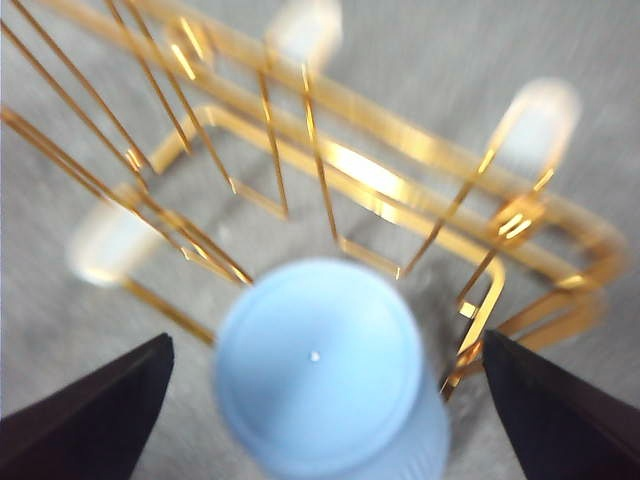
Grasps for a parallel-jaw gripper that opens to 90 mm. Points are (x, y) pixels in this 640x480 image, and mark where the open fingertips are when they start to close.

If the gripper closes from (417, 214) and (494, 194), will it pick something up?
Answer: No

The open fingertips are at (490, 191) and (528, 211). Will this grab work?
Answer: No

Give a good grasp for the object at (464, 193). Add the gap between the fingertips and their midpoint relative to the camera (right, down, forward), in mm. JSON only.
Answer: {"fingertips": [[451, 167], [493, 193]], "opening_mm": 30, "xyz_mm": [89, -36, 279]}

